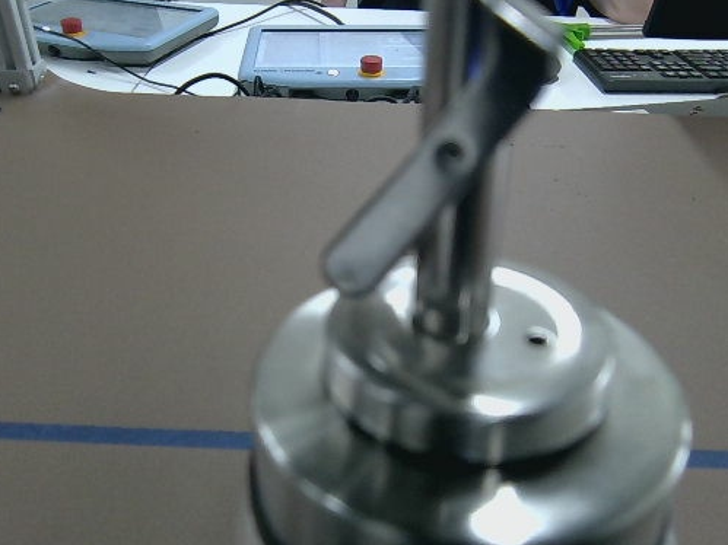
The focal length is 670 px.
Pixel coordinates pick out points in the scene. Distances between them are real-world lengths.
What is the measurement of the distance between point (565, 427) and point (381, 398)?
4.9cm

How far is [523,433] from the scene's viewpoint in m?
0.174

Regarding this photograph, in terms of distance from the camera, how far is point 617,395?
0.656 feet

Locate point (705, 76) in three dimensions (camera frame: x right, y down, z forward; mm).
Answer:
(484, -279, 961)

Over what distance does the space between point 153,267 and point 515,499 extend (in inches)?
11.65

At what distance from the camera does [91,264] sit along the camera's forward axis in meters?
0.413

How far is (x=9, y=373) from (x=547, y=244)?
32.7cm

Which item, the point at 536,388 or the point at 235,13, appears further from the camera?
the point at 235,13

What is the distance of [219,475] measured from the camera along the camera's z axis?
29.1 centimetres

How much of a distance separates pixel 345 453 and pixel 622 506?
76 mm

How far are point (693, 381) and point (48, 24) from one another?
1.008 m

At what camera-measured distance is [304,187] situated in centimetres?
50.1

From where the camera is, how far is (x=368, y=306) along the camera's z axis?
0.649 feet

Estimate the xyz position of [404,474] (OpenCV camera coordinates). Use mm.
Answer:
(11, 55, 183)

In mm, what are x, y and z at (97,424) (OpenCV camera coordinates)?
(-124, 71, 312)

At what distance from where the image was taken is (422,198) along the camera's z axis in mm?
152

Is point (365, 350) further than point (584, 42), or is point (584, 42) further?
point (584, 42)

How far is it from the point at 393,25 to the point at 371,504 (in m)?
0.988

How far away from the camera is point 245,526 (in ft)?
0.890

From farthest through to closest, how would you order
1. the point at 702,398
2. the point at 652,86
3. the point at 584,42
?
the point at 584,42
the point at 652,86
the point at 702,398

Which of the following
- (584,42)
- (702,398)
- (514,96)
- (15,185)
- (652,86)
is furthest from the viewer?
(584,42)

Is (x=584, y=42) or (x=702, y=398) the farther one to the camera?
(x=584, y=42)

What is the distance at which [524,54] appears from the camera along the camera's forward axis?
0.465 ft
